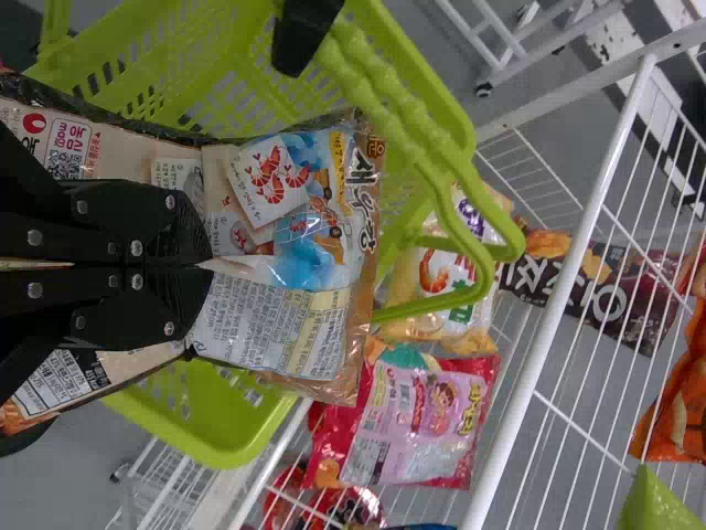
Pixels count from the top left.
Input: Estimate the extra distance from the camera to point column 477, row 63 compared with point column 205, row 237. Reply in plain English.
Output: Approximately 57.8 in.
Input: At which pixel can you see the green basket, and how far away, in inches?
Output: column 237, row 442, 12.4 in
Input: Between the spicy shrimp crackers at column 276, row 331 and point column 49, row 504, which is further from where the shot was taken? Reply in plain English.
Output: That would be point column 49, row 504.
